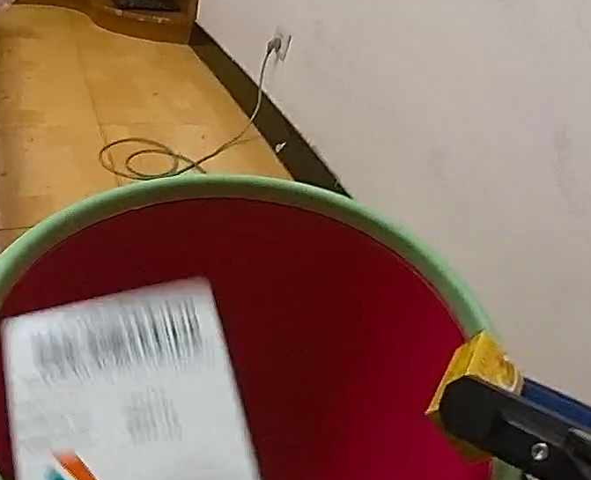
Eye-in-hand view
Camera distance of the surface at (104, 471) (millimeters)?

Depth: 87 millimeters.

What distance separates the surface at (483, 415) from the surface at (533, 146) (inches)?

31.2 inches or so.

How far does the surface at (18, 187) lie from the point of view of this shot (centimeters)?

It's about 120.3 centimeters away.

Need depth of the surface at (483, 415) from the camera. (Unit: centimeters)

Roughly 14.9 centimeters.

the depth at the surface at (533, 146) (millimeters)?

Somewhere near 832 millimeters.

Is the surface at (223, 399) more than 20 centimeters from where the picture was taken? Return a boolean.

false

